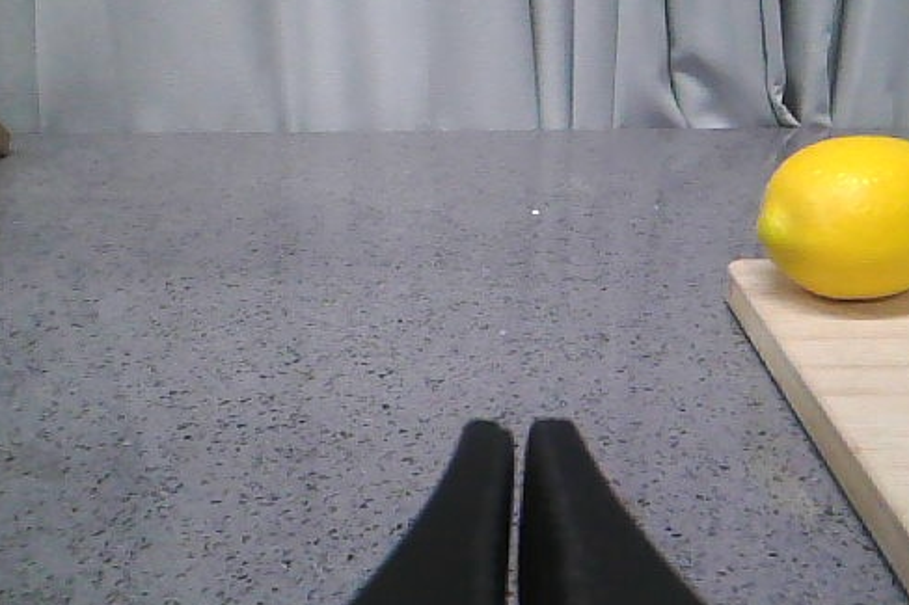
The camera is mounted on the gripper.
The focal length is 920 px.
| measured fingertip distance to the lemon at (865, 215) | 26.0 centimeters |
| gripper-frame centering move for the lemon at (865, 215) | right 13.0 centimeters; down 4.4 centimeters |
